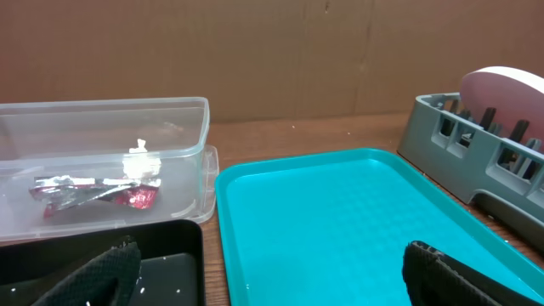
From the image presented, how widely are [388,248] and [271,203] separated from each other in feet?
0.492

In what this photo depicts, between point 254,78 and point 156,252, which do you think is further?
point 254,78

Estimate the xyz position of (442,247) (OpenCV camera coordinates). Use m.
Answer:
(0.193, 0.107, 0.310)

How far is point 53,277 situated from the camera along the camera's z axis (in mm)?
64

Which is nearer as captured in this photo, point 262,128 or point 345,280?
point 345,280

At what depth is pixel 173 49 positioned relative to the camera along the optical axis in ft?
1.674

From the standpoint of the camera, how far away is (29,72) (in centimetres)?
48.3

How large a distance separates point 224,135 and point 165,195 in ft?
0.805

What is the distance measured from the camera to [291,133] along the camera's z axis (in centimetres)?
56.3

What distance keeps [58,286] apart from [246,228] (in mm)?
276

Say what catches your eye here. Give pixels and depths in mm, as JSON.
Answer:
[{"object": "brown cardboard wall", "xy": [254, 51], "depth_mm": 542}]

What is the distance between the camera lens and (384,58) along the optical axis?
60.4cm

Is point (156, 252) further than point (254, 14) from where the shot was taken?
No

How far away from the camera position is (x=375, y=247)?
309 mm

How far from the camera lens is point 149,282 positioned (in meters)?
0.266

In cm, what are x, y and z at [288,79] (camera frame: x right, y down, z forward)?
(3.4, -15.7, 58.4)

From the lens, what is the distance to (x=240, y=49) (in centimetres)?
53.5

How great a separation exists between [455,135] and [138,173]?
0.423 metres
